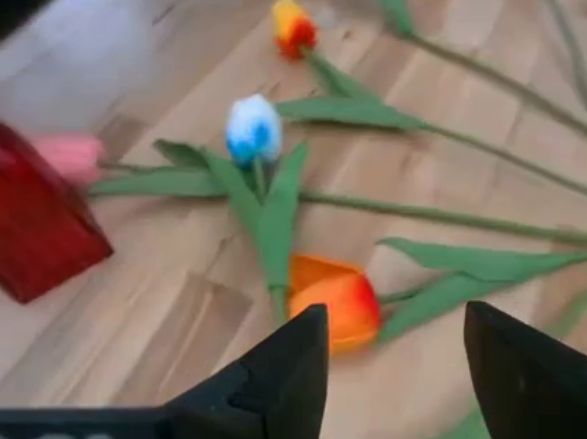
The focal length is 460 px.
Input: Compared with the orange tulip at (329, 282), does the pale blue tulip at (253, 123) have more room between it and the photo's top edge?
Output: no
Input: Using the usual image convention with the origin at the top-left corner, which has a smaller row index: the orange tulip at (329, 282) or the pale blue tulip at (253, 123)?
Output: the pale blue tulip
